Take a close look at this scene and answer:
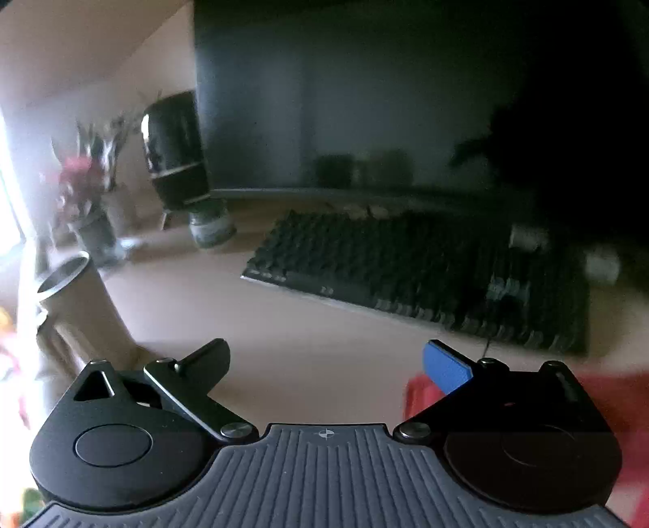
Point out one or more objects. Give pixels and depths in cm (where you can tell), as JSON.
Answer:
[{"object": "dark monitor", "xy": [365, 101], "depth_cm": 31.1}, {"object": "black keyboard", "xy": [425, 279], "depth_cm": 32.3}, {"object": "hoodie", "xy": [608, 390]}, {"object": "jar", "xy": [210, 227], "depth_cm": 49.7}, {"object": "flower vase", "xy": [89, 202]}, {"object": "cup", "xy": [77, 296], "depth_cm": 23.5}]

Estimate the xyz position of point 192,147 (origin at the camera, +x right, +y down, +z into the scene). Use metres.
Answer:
(-0.238, -0.208, 0.477)

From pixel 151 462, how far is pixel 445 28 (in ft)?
1.208

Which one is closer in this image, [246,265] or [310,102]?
[310,102]

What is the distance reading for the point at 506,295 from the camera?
0.280 meters

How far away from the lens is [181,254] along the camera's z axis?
506 millimetres

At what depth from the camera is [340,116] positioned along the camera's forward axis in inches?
13.16

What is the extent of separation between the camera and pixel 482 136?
0.881 ft

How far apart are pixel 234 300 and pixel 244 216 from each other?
10.36 inches

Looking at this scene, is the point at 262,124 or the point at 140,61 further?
the point at 140,61

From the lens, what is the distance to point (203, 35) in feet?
1.150

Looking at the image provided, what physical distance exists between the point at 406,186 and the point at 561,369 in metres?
0.298

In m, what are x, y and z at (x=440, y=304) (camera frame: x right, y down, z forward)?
(0.119, 0.041, 0.302)

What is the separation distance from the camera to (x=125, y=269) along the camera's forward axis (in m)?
0.499

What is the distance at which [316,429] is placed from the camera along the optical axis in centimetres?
6.2

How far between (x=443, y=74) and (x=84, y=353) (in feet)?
1.595

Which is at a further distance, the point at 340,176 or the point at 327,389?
the point at 340,176

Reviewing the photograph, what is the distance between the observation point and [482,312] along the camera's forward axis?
10.98 inches
